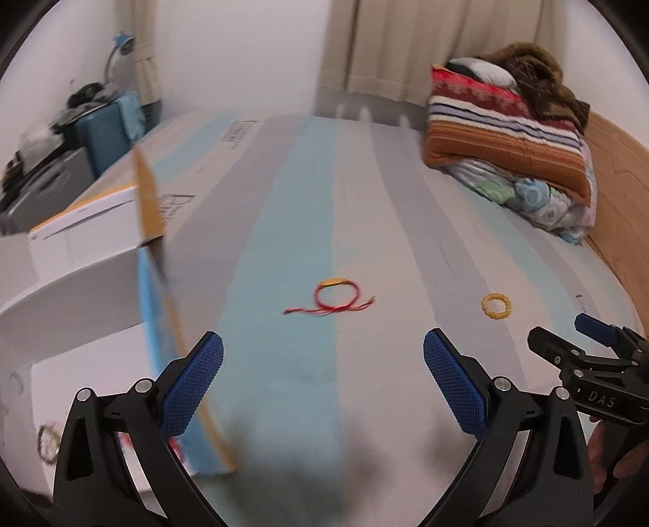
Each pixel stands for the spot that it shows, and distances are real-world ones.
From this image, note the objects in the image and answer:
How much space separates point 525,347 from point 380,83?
1.057 meters

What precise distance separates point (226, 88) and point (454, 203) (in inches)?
42.84

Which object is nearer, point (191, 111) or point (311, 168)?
point (311, 168)

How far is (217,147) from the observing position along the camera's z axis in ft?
2.438

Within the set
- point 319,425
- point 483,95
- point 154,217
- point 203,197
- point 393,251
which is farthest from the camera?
point 483,95

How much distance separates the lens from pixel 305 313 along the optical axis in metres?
0.320

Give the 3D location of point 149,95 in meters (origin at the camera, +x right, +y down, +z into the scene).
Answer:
(-0.805, -0.799, 0.742)

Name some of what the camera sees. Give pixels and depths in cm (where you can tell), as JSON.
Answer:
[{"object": "striped bed sheet", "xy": [284, 405], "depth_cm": 23.3}, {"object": "red string bracelet", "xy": [339, 308]}, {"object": "blue case", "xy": [106, 130]}, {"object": "open white box", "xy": [81, 284]}, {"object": "beaded bracelet", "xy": [47, 442]}, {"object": "wooden board", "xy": [617, 195]}]

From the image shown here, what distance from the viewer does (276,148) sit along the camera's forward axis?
748mm

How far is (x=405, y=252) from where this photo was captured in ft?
1.432

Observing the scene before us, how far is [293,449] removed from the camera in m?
0.201

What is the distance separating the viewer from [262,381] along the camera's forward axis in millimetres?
250

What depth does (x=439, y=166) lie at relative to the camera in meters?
0.794

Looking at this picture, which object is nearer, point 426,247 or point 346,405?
point 346,405

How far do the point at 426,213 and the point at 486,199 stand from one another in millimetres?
374

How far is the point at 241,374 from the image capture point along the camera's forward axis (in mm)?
251

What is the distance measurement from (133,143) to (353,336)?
3.881 ft

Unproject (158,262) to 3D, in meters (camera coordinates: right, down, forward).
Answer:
(-0.272, -0.007, 0.353)
